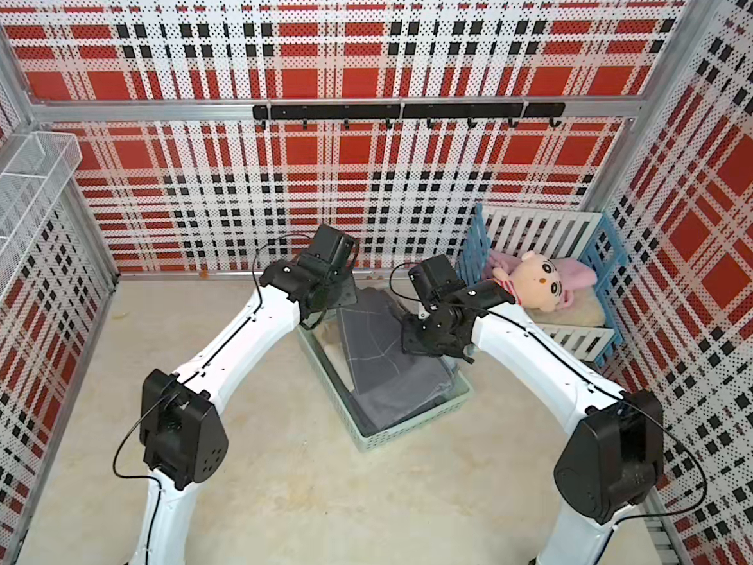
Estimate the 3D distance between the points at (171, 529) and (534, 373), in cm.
48.5
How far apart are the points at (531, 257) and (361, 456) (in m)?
0.559
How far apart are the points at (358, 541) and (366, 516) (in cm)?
4.5
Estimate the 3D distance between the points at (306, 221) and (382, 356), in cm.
43.7
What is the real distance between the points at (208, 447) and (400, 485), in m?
0.483
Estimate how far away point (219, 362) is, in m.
0.556
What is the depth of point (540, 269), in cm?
98.9
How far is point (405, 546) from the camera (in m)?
0.813
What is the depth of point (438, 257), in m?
0.706
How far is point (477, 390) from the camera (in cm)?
91.3
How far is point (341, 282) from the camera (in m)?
0.805
